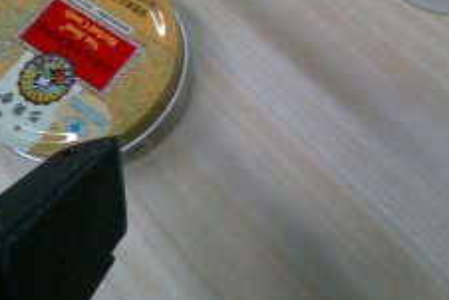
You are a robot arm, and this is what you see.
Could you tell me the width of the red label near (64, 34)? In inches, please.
0.6 inches.
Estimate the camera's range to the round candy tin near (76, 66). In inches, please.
5.3 inches.
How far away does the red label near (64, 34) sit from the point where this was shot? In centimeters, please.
13.9 centimeters.
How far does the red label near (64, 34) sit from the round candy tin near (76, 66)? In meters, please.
0.013 meters.
